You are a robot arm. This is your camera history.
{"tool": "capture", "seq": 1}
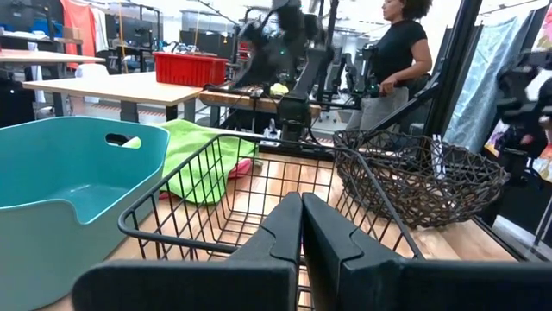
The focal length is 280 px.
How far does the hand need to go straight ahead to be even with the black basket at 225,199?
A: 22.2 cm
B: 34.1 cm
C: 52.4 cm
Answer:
B
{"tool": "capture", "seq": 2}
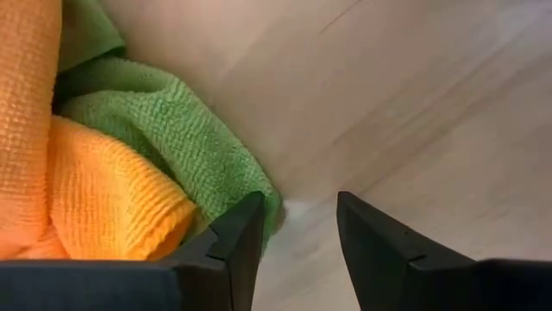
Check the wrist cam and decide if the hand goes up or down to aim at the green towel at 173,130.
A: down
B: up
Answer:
B
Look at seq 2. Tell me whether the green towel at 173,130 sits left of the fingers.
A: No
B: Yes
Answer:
B
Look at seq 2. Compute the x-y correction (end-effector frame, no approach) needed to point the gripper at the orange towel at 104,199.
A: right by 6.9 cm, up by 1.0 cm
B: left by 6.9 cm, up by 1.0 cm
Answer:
B
